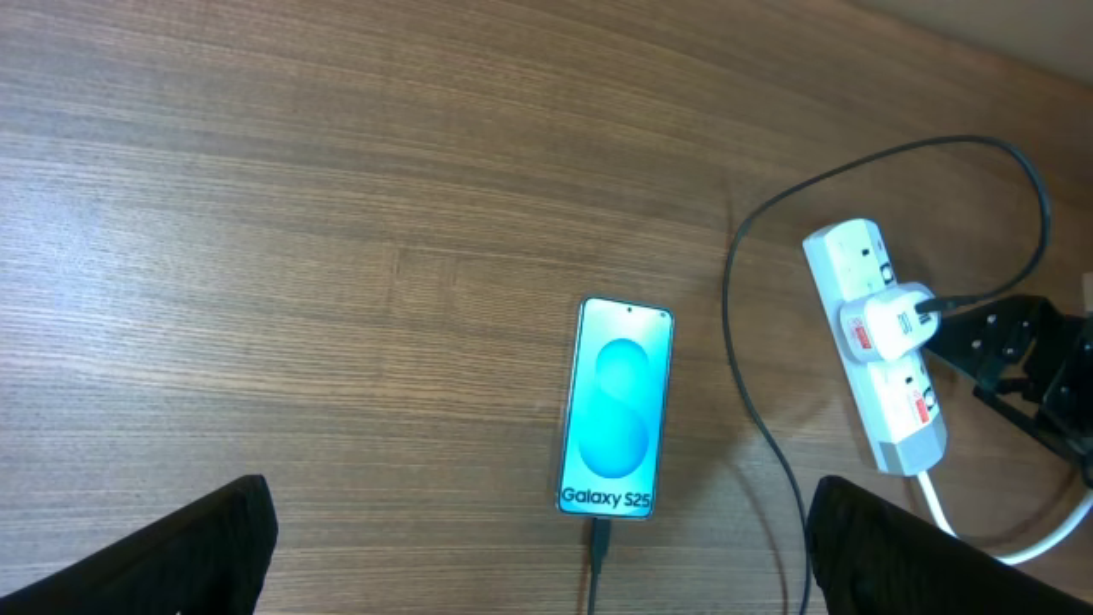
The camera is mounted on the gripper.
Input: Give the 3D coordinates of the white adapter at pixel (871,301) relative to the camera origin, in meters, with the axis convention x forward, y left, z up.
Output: (0.407, -0.239, 0.006)
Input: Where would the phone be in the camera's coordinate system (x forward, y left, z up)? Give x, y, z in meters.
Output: (0.377, -0.043, -0.086)
